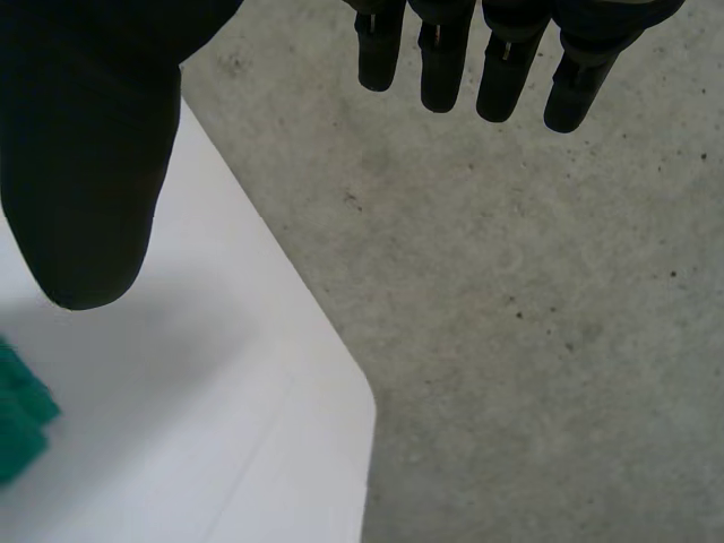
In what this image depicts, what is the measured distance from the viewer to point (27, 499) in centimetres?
16.4

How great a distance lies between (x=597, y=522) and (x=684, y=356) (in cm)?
25.4

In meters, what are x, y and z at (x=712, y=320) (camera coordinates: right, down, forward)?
(0.416, 0.062, 0.518)

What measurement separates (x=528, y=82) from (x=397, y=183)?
18.0 centimetres

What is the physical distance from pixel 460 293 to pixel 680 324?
0.26m

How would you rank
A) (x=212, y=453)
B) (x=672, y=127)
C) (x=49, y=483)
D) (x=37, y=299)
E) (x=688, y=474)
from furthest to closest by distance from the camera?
(x=688, y=474) > (x=672, y=127) > (x=212, y=453) > (x=37, y=299) > (x=49, y=483)

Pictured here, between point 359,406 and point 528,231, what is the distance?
283 millimetres

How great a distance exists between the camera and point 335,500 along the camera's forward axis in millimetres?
352

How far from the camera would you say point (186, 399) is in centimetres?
26.3

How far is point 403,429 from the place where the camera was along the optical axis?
0.60m

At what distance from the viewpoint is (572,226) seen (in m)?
0.51

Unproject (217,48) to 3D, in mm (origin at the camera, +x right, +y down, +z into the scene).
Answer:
(-163, -256, 514)

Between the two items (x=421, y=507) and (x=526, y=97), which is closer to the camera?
(x=526, y=97)

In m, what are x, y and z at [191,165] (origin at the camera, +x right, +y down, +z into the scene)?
(-0.167, -0.103, 0.446)

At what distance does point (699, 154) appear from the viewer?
480mm

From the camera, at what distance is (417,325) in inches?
22.19

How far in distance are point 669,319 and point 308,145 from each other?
475mm

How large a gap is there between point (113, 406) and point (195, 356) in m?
0.08

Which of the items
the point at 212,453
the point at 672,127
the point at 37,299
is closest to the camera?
the point at 37,299

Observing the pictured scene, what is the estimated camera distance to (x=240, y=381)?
1.055 feet

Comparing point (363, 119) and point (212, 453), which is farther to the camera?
point (363, 119)

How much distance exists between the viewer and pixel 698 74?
0.46 m

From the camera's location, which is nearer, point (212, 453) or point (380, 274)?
point (212, 453)
